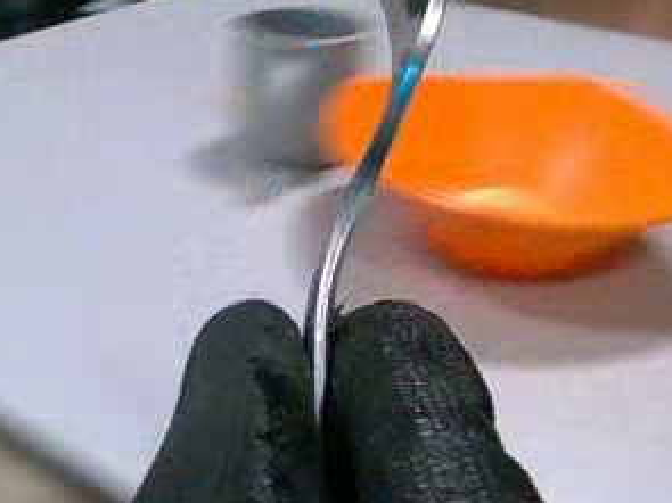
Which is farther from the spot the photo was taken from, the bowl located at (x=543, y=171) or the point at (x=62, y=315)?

the bowl located at (x=543, y=171)

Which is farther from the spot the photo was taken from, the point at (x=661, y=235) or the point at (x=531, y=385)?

the point at (x=661, y=235)

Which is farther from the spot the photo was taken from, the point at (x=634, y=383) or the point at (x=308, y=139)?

the point at (x=308, y=139)

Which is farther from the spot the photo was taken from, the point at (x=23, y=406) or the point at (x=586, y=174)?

the point at (x=586, y=174)

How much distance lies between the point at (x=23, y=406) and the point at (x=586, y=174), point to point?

30.2 cm

